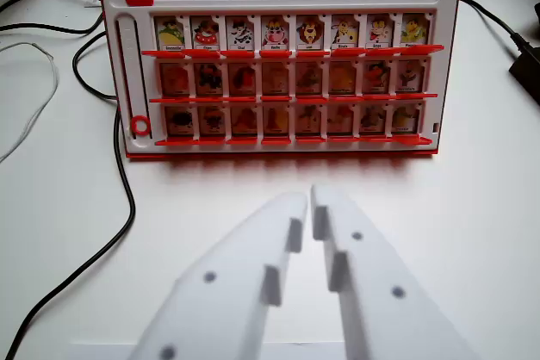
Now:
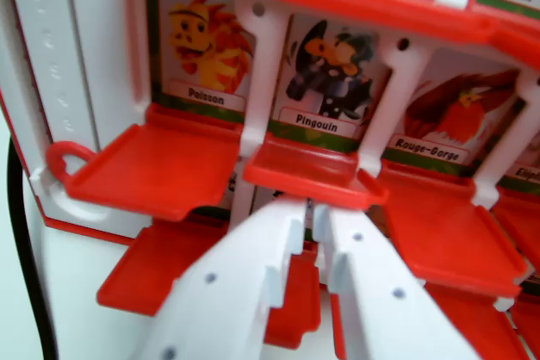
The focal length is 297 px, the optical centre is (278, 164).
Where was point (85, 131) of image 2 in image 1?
[144, 110]
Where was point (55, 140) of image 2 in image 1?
[133, 116]
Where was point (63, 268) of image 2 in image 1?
[133, 174]
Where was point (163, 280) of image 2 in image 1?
[173, 143]
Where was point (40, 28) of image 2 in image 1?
[132, 80]
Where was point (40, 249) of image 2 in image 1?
[123, 170]
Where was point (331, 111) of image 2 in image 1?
[213, 86]
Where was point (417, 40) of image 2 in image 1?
[222, 62]
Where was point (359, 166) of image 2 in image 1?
[223, 97]
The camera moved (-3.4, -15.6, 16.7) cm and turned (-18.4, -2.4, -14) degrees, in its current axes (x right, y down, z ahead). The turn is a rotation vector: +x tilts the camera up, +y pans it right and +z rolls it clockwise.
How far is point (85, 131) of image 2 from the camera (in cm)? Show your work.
Same point in image 1: (144, 110)
Lens distortion: small
With the camera's turn undone = (144, 110) rotated by (18.4, 2.4, 14) degrees = (173, -31)
Disparity in y = -31 - 131 = -162 px
Pixels from centre = -31 - 164 = -195 px
Depth = (focal length × move down - pixels from centre × move ahead) / disparity = (297 × (-15.6) - (-195) × 16.7) / (-162) = (-4633.2 - (-3256.5)) / (-162) = -1376.7 / (-162) = 8.5 cm
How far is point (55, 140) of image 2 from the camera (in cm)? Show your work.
Same point in image 1: (133, 116)
Lens distortion: small
With the camera's turn undone = (133, 116) rotated by (18.4, 2.4, 14) degrees = (160, -26)
Disparity in y = -26 - 140 = -166 px
Pixels from centre = -26 - 164 = -190 px
Depth = (focal length × move down - pixels from centre × move ahead) / disparity = (297 × (-15.6) - (-190) × 16.7) / (-166) = (-4633.2 - (-3173)) / (-166) = -1460.2 / (-166) = 8.8 cm
